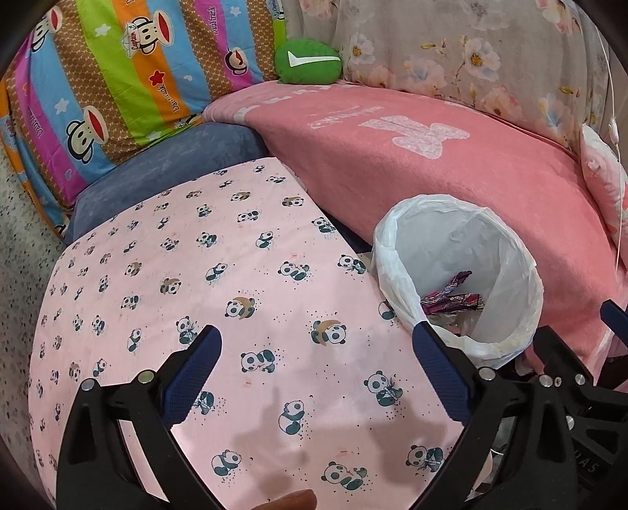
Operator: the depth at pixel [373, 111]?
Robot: 60.6 centimetres or so.
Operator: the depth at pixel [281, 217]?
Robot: 36.3 centimetres or so.
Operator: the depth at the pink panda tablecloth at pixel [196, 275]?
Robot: 29.6 centimetres or so.
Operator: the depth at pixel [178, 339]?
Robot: 23.3 centimetres or so.
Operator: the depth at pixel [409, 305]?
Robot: 22.1 centimetres or so.
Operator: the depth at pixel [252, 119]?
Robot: 69.9 centimetres or so.
